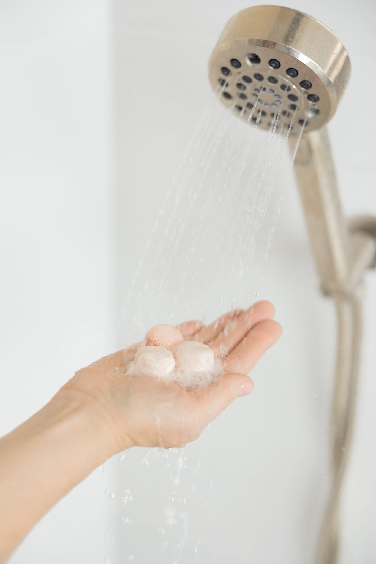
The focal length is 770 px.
The distance of the spot at (150, 367) from the shower head nozzle located at (279, 67) is about 0.288 metres.
Of the two, the spot at (150, 367) and the shower head nozzle, the farther is the spot at (150, 367).
In this image, the depth of the spot at (99, 434) is roughly 0.647 metres.
Between the spot at (286, 86) and the spot at (317, 197), the nearer to the camera turns out to be the spot at (286, 86).
The Euclidean distance from the spot at (317, 197) to the spot at (99, 434) measures 0.286 metres.
